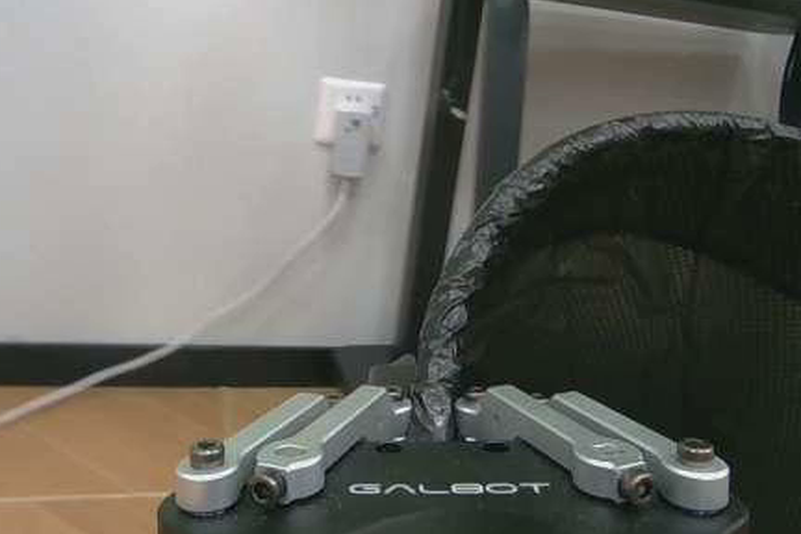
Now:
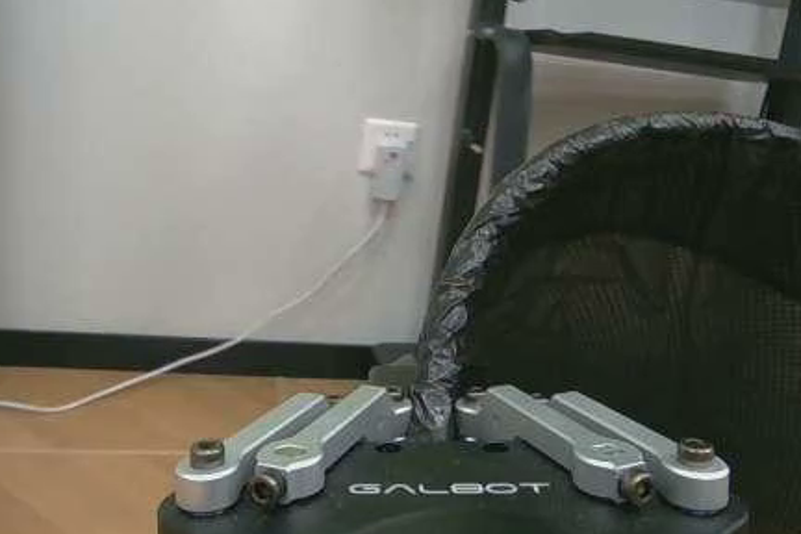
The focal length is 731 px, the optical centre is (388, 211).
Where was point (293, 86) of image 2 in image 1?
[233, 38]
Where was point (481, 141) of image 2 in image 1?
[463, 105]
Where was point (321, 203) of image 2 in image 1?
[270, 181]
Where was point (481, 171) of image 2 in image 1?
[463, 141]
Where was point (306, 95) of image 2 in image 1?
[249, 50]
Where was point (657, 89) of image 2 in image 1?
[665, 44]
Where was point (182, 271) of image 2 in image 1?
[102, 266]
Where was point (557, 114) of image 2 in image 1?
[549, 72]
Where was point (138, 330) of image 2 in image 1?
[49, 338]
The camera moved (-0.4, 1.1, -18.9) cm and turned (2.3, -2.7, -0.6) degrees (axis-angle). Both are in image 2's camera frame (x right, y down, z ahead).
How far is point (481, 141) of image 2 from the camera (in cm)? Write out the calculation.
Match in image 1: (463, 105)
Lens distortion: small
Without the rotation = (463, 105) rotated by (-2.3, 2.7, 0.6) degrees = (499, 135)
Disparity in x = 499 − 481 = 18 px
Pixels from centre = 499 − 388 = 111 px
Depth = (focal length × move right − pixels from centre × move ahead) ÷ disparity = (731 × (-0.4) − 111 × (-18.9)) ÷ 18 = (-292.4 − (-2097.9)) ÷ 18 = 1805.5 ÷ 18 = 100.3 cm
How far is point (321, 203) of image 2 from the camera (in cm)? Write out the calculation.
Match in image 1: (270, 181)
Lens distortion: small
Without the rotation = (270, 181) rotated by (-2.3, 2.7, 0.6) degrees = (305, 209)
Disparity in x = 305 − 321 = -16 px
Pixels from centre = 305 − 388 = -83 px
Depth = (focal length × move right − pixels from centre × move ahead) ÷ disparity = (731 × (-0.4) − (-83) × (-18.9)) ÷ (-16) = (-292.4 − 1568.7) ÷ (-16) = -1861.1 ÷ (-16) = 116.3 cm
